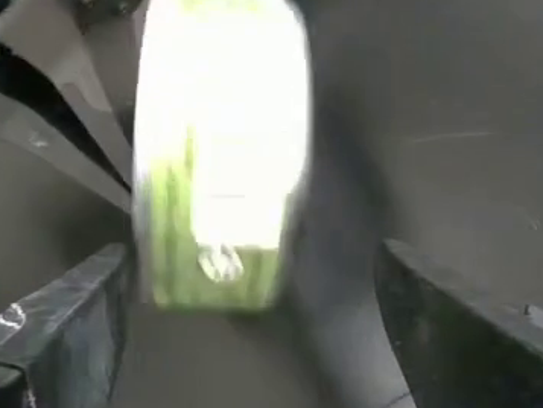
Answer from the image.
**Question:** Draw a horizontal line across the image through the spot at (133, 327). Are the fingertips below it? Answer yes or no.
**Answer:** no

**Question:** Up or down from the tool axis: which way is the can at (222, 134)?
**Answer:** up

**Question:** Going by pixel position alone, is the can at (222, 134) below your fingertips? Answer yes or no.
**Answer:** no

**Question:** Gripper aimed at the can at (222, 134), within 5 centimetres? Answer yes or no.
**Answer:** yes

